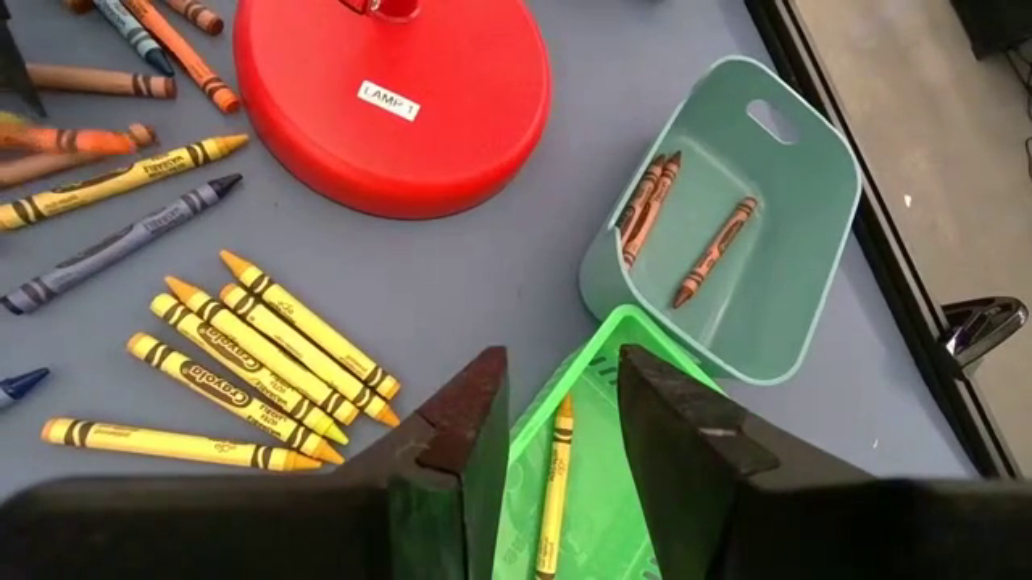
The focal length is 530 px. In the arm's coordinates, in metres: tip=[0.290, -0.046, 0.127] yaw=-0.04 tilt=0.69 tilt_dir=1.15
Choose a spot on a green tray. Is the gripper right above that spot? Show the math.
Green tray: pixel (605, 401)
Spot straight below the gripper: (451, 411)
Gap right in the image ≈ 0.077 m
Gap up in the image ≈ 0.006 m
Image right, in the arm's axes = (cos(yaw), sin(yaw)) = (cos(-0.04), sin(-0.04)) = (0.999, -0.040)
Image up, in the arm's axes = (-sin(yaw), cos(yaw)) = (0.040, 0.999)
Move = gap right × image right + gap up × image up = 0.077 × (0.999, -0.040) + 0.006 × (0.040, 0.999) = (0.077, 0.003) m
Target = tip + move = (0.290, -0.046) + (0.077, 0.003) = (0.367, -0.043) m
Distance to move = √(0.077² + 0.003²) = 0.077 m
Lined up (within 0.02 m)? 0.077 ≥ 0.02, so no
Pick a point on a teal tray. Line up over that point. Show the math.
Teal tray: pixel (807, 226)
Spot straight below the gripper: (451, 411)
Gap right in the image ≈ 0.188 m
Gap up in the image ≈ 0.102 m
Image right, in the arm's axes = (cos(yaw), sin(yaw)) = (cos(-0.04), sin(-0.04)) = (0.999, -0.040)
Image up, in the arm's axes = (-sin(yaw), cos(yaw)) = (0.040, 0.999)
Move = gap right × image right + gap up × image up = 0.188 × (0.999, -0.040) + 0.102 × (0.040, 0.999) = (0.192, 0.094) m
Target = tip + move = (0.290, -0.046) + (0.192, 0.094) = (0.482, 0.048) m
Distance to move = √(0.192² + 0.094²) = 0.214 m
Lined up before the move (within 0.02 m)? 0.214 ≥ 0.02, so no
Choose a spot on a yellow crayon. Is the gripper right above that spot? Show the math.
Yellow crayon: pixel (555, 468)
Spot straight below the gripper: (451, 411)
Gap right in the image ≈ 0.047 m
Gap up in the image ≈ -0.025 m
Image right, in the arm's axes = (cos(yaw), sin(yaw)) = (cos(-0.04), sin(-0.04)) = (0.999, -0.040)
Image up, in the arm's axes = (-sin(yaw), cos(yaw)) = (0.040, 0.999)
Move = gap right × image right + gap up × image up = 0.047 × (0.999, -0.040) + (-0.025) × (0.040, 0.999) = (0.046, -0.027) m
Target = tip + move = (0.290, -0.046) + (0.046, -0.027) = (0.336, -0.073) m
Distance to move = √(0.046² + (-0.027)²) = 0.053 m
Lined up (within 0.02 m)? 0.053 ≥ 0.02, so no
